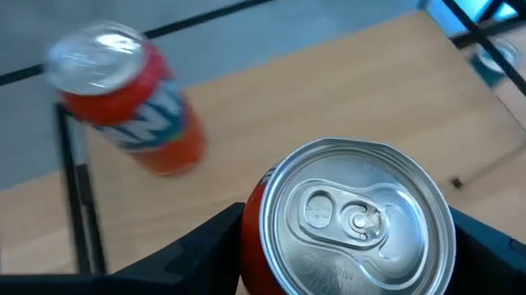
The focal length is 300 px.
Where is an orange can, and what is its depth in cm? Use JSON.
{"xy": [125, 95], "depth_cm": 17.2}
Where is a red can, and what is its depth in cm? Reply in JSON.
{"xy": [347, 239], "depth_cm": 8.1}
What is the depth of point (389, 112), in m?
0.30
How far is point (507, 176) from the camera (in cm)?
43.6
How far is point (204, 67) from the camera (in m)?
1.50
